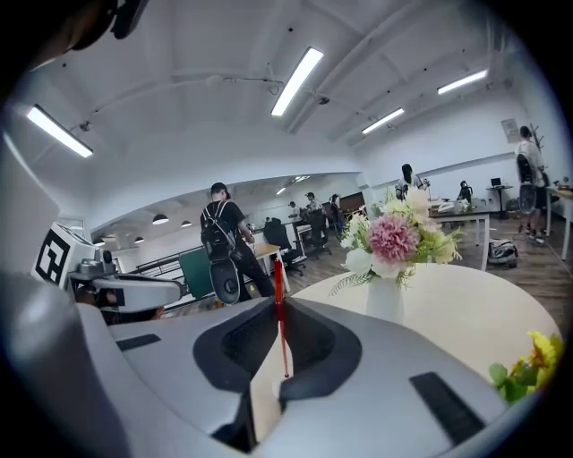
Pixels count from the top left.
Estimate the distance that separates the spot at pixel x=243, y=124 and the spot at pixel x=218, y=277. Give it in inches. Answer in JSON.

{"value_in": 125.2}

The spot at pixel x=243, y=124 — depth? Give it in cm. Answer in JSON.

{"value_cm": 254.3}

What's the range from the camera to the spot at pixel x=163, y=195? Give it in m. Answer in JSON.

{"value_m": 1.905}

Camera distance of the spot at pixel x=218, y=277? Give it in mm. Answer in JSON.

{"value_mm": 1252}

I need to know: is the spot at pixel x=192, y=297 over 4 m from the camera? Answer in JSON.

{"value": false}

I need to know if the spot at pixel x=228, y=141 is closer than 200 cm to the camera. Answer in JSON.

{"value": false}

